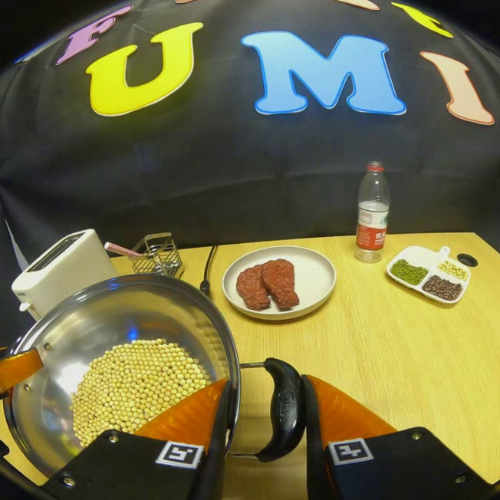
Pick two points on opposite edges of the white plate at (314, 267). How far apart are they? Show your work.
Real span ≈ 20.2 cm
Edges: (222, 282), (334, 282)
Span in the image = 334 - 222 = 112 px
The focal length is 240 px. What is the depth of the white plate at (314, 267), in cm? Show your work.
Distance = focal length * real span / span in the image = 240 * 20.2 / 112 = 43.3 cm
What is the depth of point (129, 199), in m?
0.532
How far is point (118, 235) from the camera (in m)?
0.597
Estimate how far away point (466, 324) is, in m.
0.290
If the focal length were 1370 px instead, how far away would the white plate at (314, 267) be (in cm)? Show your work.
Distance = focal length * real span / span in the image = 1370 * 20.2 / 112 = 247.1 cm
